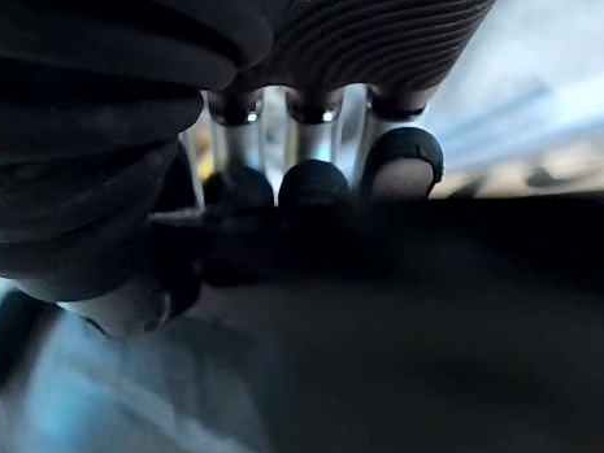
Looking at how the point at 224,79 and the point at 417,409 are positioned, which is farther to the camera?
the point at 417,409

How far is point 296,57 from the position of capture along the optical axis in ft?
0.271

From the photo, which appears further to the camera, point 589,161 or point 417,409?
point 589,161

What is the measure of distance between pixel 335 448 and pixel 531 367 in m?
0.052

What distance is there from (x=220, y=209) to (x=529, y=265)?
7.5 centimetres

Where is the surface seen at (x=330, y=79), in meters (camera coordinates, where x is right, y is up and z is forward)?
(0.006, 0.033, 0.092)

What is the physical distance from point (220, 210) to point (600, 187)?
4.25 inches

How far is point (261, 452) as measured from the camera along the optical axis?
0.115 m

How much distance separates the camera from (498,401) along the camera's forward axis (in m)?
0.096

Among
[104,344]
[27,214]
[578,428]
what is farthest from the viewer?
[104,344]

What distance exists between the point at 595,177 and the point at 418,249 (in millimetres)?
91

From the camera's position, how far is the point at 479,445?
0.311 feet

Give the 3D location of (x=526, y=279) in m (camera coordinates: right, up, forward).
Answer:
(0.051, -0.013, 0.098)

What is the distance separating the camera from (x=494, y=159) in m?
0.203

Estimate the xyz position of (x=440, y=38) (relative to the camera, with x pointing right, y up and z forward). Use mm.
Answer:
(24, 33, 75)

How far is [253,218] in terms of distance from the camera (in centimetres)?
10.4

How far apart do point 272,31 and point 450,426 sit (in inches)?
3.76

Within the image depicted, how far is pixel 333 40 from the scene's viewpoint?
77 millimetres

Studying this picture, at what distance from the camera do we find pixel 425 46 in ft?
0.263

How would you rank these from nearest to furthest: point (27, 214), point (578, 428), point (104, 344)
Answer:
point (27, 214) → point (578, 428) → point (104, 344)

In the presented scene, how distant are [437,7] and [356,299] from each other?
6.9 cm

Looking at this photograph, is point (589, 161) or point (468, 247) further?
point (589, 161)

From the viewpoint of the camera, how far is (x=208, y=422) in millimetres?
130
